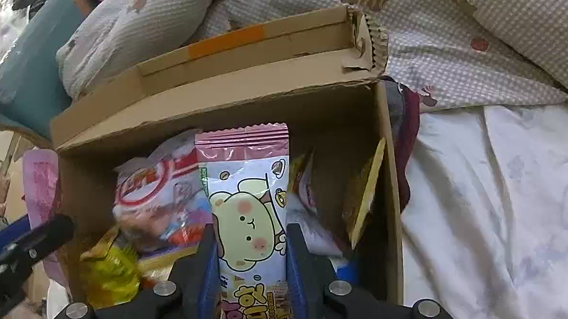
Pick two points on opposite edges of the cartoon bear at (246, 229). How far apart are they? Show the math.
Actual size ≈ 3.0 cm
Opposite edges: (234, 193), (257, 261)
Apparent size = √((257 - 234)² + (261 - 193)²) = 72 px
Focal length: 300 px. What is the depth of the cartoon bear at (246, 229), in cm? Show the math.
Depth = focal length × actual size / apparent size = 300 × 3.0 / 72 = 12.5 cm
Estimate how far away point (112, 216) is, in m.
0.30
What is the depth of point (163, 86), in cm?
37.6
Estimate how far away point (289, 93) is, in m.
0.17
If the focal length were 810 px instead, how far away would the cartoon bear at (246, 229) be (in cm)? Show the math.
Depth = focal length × actual size / apparent size = 810 × 3.0 / 72 = 33.8 cm
